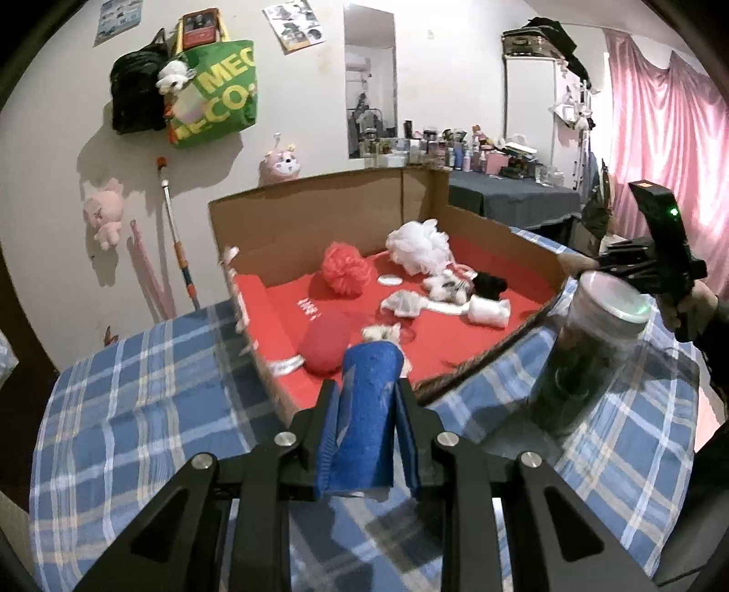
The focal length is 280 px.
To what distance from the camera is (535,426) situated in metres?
0.181

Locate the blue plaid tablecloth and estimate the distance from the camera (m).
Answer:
[137, 419], 0.187 m

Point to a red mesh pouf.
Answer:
(346, 271)

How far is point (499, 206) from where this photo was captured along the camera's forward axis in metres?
0.828

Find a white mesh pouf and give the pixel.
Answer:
(417, 246)

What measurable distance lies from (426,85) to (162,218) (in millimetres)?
1464

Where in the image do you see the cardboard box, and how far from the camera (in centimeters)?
(292, 223), 34.1 centimeters

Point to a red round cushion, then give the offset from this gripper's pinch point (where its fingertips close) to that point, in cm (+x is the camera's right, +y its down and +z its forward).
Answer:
(324,342), offset (-3.5, -1.2, 10.7)

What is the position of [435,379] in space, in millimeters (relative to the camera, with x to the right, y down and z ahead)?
(49, 45, 190)

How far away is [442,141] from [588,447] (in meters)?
1.341

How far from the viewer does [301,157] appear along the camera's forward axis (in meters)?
1.046

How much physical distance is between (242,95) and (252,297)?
82.1 cm

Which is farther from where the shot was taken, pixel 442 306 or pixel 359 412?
pixel 442 306

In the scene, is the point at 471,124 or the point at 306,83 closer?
the point at 306,83

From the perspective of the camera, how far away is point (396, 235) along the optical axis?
0.377 metres

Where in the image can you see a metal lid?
(613, 297)

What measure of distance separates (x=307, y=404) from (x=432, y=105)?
165.5 cm

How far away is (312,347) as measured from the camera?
0.234 m

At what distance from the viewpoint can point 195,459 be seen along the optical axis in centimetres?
6.3

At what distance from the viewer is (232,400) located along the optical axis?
0.715 feet

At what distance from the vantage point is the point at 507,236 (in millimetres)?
352

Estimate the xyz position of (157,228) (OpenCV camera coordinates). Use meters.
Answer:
(-0.825, -0.349, 0.844)

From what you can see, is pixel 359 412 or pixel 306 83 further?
pixel 306 83
